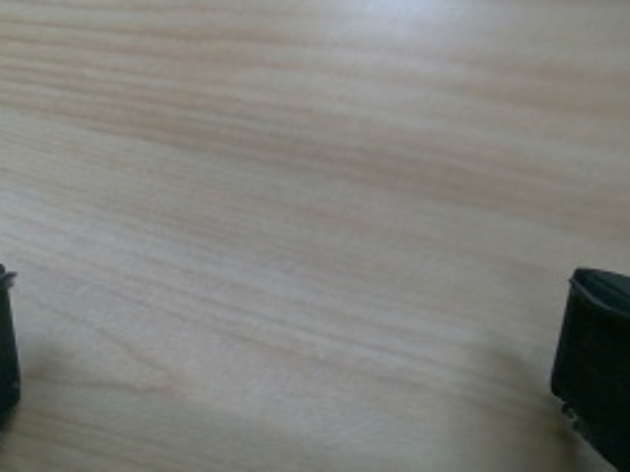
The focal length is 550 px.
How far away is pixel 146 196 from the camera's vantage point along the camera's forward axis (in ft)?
0.36

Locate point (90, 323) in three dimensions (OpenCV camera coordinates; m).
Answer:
(-0.041, 0.016, 0.097)

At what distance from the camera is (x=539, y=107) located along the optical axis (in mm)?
138

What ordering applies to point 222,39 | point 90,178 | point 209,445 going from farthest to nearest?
point 222,39 → point 90,178 → point 209,445

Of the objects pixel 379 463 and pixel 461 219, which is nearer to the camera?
pixel 379 463

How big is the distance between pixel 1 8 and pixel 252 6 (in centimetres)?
6.4

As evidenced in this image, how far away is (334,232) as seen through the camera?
0.375 feet

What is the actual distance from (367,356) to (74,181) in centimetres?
6.9

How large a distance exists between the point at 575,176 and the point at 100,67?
11.0 centimetres

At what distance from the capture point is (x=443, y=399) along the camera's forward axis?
0.10 m

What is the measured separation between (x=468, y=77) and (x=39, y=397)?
0.12m

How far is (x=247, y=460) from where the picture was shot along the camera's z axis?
0.09 meters

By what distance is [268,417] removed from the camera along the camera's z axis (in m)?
0.10

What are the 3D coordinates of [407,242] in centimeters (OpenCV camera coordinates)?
(1.8, 0.1, 11.6)

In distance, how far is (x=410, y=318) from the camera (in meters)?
0.11

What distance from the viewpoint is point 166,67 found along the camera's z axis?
0.13 meters

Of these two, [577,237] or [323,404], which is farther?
[577,237]

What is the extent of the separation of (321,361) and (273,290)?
16 millimetres

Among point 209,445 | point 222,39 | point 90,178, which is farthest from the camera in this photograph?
point 222,39

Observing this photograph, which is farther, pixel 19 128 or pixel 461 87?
pixel 461 87

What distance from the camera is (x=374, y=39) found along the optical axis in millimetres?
142

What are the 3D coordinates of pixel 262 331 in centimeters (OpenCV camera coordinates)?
(-1.0, 1.8, 10.2)

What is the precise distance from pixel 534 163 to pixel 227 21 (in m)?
0.08
